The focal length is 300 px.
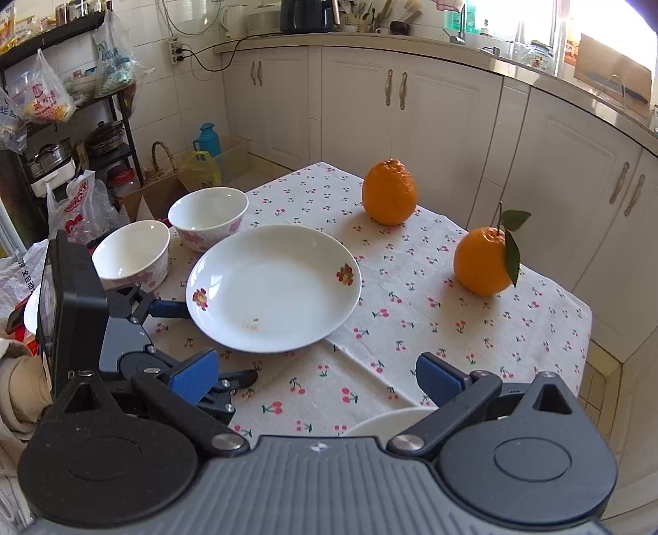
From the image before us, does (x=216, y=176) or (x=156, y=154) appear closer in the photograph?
(x=216, y=176)

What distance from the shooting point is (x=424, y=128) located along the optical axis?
0.933 metres

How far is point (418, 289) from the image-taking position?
350 mm

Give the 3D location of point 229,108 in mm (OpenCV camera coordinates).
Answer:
(-572, -1117, 1686)

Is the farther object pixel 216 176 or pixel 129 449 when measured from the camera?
pixel 216 176

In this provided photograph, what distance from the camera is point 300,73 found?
1.162 meters

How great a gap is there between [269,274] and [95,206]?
1.095 metres

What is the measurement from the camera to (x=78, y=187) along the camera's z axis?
89.6 centimetres

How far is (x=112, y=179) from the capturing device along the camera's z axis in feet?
4.151

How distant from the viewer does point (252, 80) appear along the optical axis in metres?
1.393

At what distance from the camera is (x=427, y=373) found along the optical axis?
119 mm

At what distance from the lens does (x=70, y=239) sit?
95.5 cm

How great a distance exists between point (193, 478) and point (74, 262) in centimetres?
17.0

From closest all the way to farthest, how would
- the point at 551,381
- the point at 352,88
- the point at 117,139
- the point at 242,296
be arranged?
the point at 551,381
the point at 242,296
the point at 352,88
the point at 117,139

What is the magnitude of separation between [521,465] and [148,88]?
194.7cm

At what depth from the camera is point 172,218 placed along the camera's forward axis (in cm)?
36.3

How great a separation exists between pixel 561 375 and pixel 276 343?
0.326 metres

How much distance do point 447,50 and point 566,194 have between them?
0.564 metres

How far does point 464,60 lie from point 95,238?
141.9 cm

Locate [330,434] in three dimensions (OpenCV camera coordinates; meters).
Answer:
(0.009, 0.126, 0.234)

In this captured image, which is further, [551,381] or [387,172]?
[387,172]

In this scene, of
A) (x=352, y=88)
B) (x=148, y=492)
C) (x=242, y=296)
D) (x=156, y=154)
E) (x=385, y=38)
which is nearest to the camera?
(x=148, y=492)

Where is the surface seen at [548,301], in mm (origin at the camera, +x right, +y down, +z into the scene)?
(314, 25, 331)
